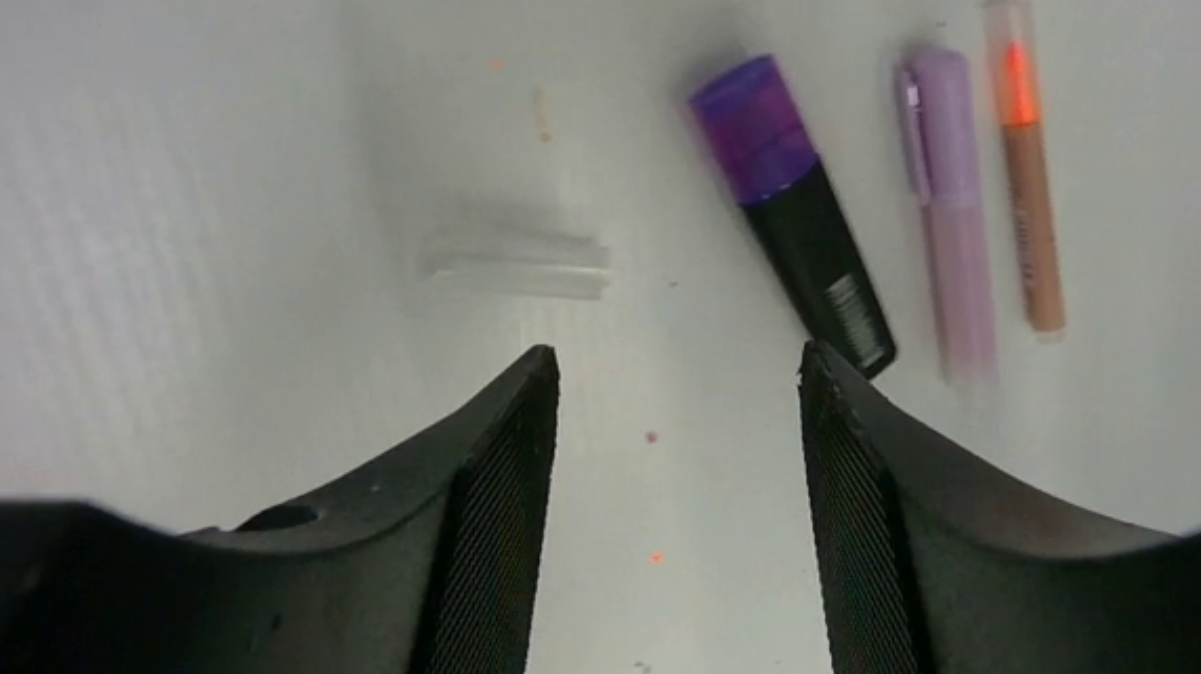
For my lab report, what is the width of the pale pink pen near x=935, y=97 (centimeters)? No need to be exact. -> about 2 cm
Find which of the purple cap near x=748, y=118 and the orange pen near x=1004, y=13 lies farther from the camera. -> the orange pen
Confirm or deny: the purple cap near x=748, y=118 is wider than 4 cm. Write 1 for yes and 0 for no. -> 0
